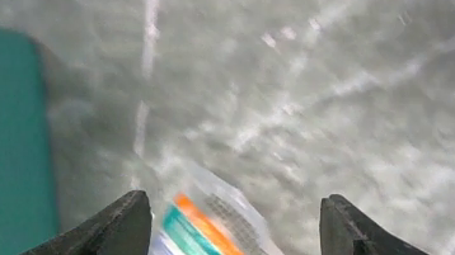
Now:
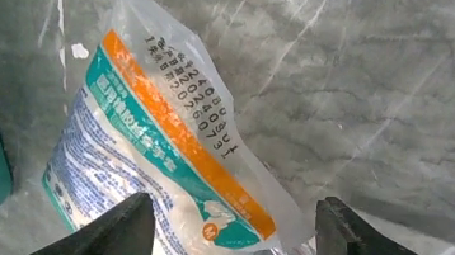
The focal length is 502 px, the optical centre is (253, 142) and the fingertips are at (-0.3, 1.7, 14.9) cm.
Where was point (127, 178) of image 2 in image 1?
out of view
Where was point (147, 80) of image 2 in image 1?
[204, 219]
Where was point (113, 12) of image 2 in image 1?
[180, 183]
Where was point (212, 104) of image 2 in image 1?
[246, 228]
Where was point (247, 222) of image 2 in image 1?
out of view
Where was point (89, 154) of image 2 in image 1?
out of view
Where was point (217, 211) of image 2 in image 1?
out of view
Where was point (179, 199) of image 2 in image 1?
out of view
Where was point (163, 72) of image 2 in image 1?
[214, 213]
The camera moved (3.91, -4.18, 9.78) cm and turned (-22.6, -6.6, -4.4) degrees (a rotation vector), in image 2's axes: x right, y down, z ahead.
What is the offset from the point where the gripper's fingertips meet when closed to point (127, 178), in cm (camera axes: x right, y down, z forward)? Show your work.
Match in image 1: out of view, so can't triangulate
Depth: about 16.4 cm
Right of the camera = (x - centre x) * depth / focal length = (127 - 253) * 16.4 / 502 = -4.1 cm
Down from the camera = (y - centre y) * depth / focal length = (178 - 142) * 16.4 / 502 = 1.2 cm
From the fingertips = (right, down, depth) - fingertips = (-4.1, 1.2, 16.4) - (-0.3, 1.7, 14.9) = (-3.8, -0.5, 1.5) cm
Between the fingers? maybe
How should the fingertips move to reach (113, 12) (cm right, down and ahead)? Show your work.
Match in image 1: (180, 183)
Lens distortion: small
With the camera's turn undone = (180, 183) rotated by (22.6, 6.6, 4.4) degrees = (242, -24)
Disparity in x = 242 - 113 = 129 px
Pixels from centre = 242 - 253 = -11 px
Depth = (focal length * move right - pixels from centre * move ahead) / disparity = (502 * 3.91 - (-11) * 9.78) / 129 = (1962.82 - (-107.58)) / 129 = 2070.4 / 129 = 16.0 cm
Right of the camera = (x - centre x) * depth / focal length = (113 - 253) * 16.0 / 502 = -4.5 cm
Down from the camera = (y - centre y) * depth / focal length = (12 - 142) * 16.0 / 502 = -4.1 cm
From the fingertips = (right, down, depth) - fingertips = (-4.5, -4.1, 16.0) - (-0.3, 1.7, 14.9) = (-4.2, -5.8, 1.1) cm
Between the fingers? no
